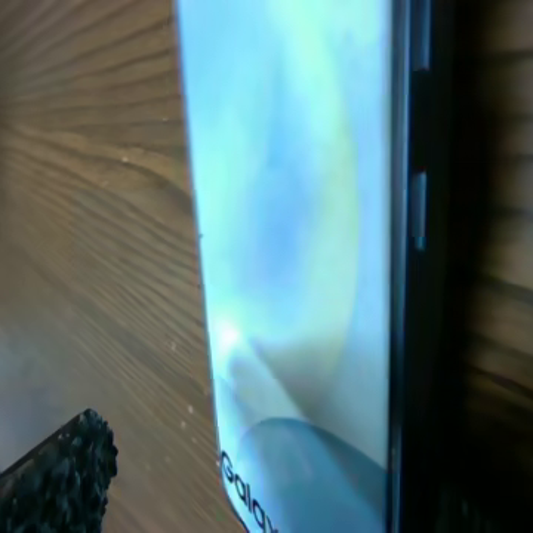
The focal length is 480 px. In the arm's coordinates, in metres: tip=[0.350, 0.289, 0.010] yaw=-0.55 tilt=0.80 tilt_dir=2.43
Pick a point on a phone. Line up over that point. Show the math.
Phone: at (311, 73)
Going straight down, the gripper lands at: (294, 417)
Offset right in the picture ~ 0.002 m
Offset up in the picture ~ 0.068 m
Picture right, in the arm's axes = (cos(yaw), sin(yaw)) = (cos(-0.55), sin(-0.55)) = (0.853, -0.523)
Picture up, in the arm's axes = (-sin(yaw), cos(yaw)) = (0.523, 0.853)
Move = offset right * picture right + offset up * picture up = 0.002 * (0.853, -0.523) + 0.068 * (0.523, 0.853) = (0.037, 0.057) m
New position = tip + move = (0.350, 0.289) + (0.037, 0.057) = (0.387, 0.346) m
Length of the move = sqrt(0.037**2 + 0.057**2) = 0.068 m
Lined up before moving (within 0.02 m)? 0.068 >= 0.02, so no
